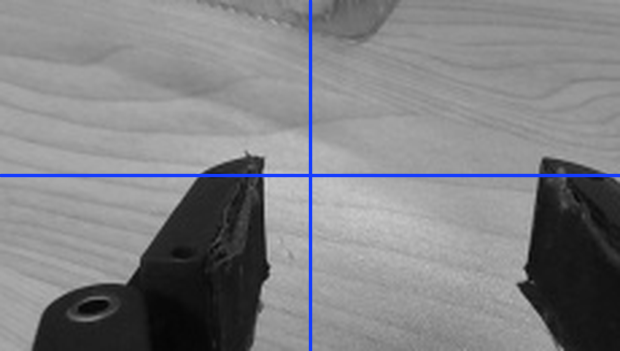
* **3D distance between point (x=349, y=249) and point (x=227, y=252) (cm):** 7.5
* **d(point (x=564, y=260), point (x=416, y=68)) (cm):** 10.2
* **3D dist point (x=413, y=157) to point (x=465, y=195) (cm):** 1.9
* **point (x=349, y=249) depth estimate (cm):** 15.0
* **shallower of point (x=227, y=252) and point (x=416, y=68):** point (x=227, y=252)
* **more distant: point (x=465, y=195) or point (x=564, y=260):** point (x=465, y=195)
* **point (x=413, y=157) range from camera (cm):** 16.1
